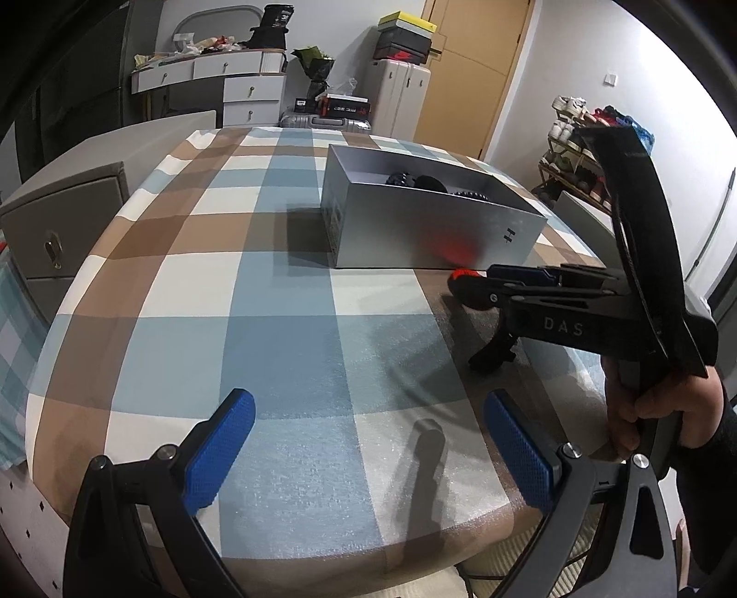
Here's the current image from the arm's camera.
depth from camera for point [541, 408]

14.6 centimeters.

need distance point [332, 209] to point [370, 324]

9.4 centimeters.

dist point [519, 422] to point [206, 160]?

44.6 centimeters.

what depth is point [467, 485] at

10.9 centimeters.

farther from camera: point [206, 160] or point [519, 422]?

Point [206, 160].

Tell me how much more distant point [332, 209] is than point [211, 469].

13.3 centimeters.

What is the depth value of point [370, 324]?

16.6 centimeters.

